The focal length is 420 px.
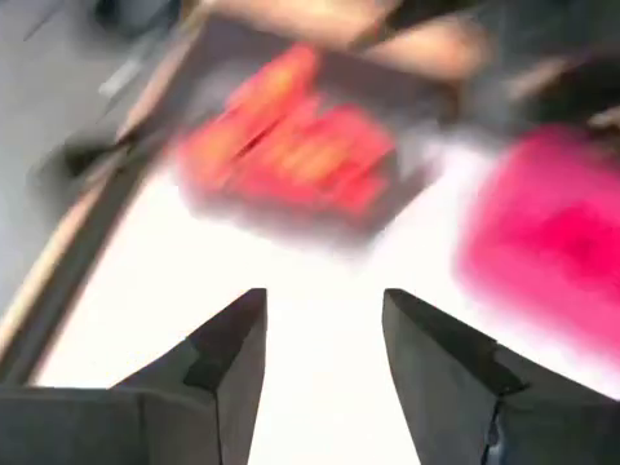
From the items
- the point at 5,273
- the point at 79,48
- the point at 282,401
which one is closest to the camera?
the point at 282,401

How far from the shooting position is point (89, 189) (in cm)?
31.0

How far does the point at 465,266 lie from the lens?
34.7 centimetres

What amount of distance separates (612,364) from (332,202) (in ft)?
0.839

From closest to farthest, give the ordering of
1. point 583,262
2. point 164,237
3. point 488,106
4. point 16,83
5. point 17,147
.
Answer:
point 164,237 → point 583,262 → point 488,106 → point 17,147 → point 16,83

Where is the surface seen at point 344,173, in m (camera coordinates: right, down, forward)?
(0.026, -0.047, 0.340)

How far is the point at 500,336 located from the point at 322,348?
0.145m

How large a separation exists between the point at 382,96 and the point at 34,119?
134.2cm

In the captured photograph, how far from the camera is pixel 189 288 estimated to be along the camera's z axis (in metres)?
0.302

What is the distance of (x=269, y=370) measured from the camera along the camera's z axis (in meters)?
0.285

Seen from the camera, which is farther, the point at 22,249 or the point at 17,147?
the point at 17,147

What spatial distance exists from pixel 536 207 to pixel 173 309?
32.5 cm

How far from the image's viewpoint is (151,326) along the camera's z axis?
11.09 inches

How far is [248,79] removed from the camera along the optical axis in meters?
0.432

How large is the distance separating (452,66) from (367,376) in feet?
1.249

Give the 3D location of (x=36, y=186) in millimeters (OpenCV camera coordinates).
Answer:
(-829, -140, 1196)

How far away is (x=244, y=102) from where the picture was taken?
1.162 feet

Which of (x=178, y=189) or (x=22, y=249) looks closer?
(x=178, y=189)

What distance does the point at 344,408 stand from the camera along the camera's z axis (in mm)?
283

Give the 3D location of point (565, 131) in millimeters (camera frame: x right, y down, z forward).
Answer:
(237, -95, 410)

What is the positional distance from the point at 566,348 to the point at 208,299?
285 mm

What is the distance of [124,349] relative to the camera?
26.9cm
